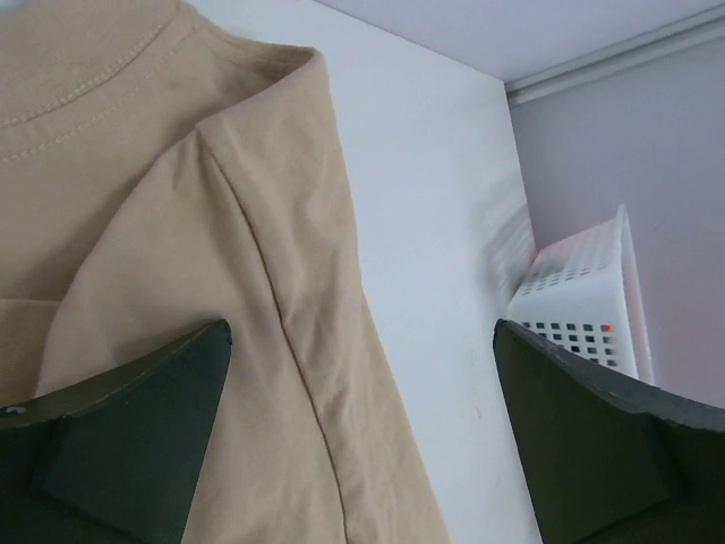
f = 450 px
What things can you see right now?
Tan cloth, white perforated basket, white surface, pale wall, dark gripper fingers
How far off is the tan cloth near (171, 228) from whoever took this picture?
145 mm
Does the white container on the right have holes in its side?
Yes, rows of small holes.
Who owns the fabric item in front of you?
I can't tell from the image who owns it.
